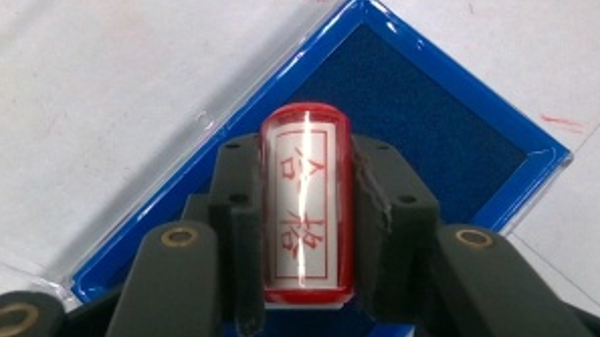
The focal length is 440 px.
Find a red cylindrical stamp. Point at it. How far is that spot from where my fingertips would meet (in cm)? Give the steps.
Where the fingertips would meet: at (292, 197), depth ≈ 10.8 cm
Red cylindrical stamp: at (306, 164), depth ≈ 10.3 cm
Forward = object depth − fingertip depth = 10.3 − 10.8 = -0.5 cm
Right of the fingertips ≈ 0.3 cm
Down from the fingertips ≈ -0.7 cm
Total distance = √(forward² + right² + down²) = √((-0.5)² + 0.3² + (-0.7)²) = 0.9 cm
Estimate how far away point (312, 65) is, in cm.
13.9
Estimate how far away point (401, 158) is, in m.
0.10
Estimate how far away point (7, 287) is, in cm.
15.0
